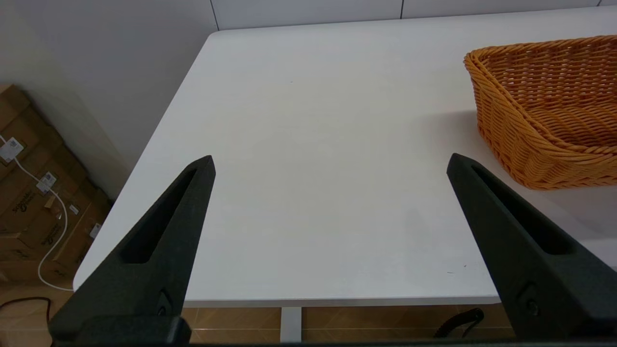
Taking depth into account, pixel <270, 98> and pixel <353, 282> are 31.7 centimeters apart.
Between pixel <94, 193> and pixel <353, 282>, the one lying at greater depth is pixel <94, 193>.
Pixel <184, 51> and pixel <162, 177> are 43.4 centimeters apart.
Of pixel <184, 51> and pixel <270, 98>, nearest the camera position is pixel <270, 98>.
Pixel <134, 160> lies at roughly 93.1 centimeters from the camera.
